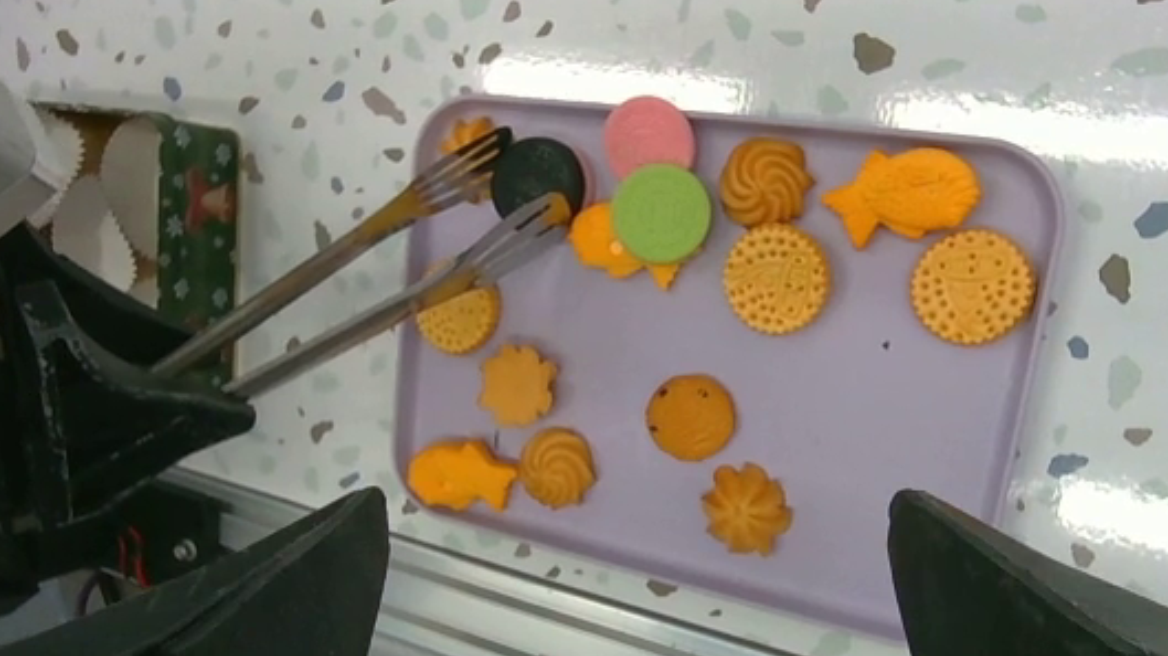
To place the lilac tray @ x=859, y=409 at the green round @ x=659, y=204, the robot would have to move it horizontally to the left in the image.
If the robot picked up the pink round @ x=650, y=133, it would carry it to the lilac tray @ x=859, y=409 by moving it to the right in the frame.
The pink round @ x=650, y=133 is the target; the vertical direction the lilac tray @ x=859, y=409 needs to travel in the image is up.
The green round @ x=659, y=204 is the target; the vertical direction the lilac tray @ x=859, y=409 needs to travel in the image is up.
